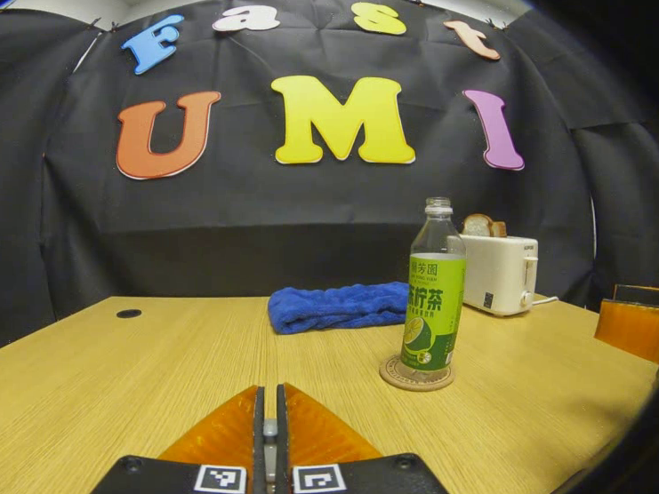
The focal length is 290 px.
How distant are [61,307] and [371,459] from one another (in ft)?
2.998

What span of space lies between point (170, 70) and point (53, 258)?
2.435ft

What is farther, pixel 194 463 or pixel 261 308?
pixel 261 308

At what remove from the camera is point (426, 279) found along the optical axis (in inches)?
10.10

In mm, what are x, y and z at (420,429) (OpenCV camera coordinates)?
(88, 168, 186)

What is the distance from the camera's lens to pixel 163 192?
0.598 meters

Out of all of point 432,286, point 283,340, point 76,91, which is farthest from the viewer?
point 76,91

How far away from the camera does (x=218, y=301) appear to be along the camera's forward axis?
58.3cm

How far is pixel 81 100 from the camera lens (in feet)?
1.757

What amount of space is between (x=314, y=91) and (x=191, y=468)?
79.7 centimetres

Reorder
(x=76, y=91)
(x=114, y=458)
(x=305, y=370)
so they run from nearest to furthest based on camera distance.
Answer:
(x=114, y=458)
(x=305, y=370)
(x=76, y=91)

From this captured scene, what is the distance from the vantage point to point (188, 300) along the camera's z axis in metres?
0.584

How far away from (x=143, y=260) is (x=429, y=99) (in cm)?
90.7

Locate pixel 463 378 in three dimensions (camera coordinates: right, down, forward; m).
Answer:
(0.161, 0.158, 0.265)

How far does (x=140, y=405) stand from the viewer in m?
0.182

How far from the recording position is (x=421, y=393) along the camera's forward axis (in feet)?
0.802

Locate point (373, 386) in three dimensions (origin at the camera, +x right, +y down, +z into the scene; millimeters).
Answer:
(54, 162, 263)

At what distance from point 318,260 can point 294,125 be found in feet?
1.242

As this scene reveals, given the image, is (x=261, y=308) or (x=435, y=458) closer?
(x=435, y=458)

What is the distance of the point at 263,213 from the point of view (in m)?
0.627

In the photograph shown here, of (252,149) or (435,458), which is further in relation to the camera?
(252,149)

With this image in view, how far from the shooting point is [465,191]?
675mm

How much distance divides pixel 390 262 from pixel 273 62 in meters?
0.691
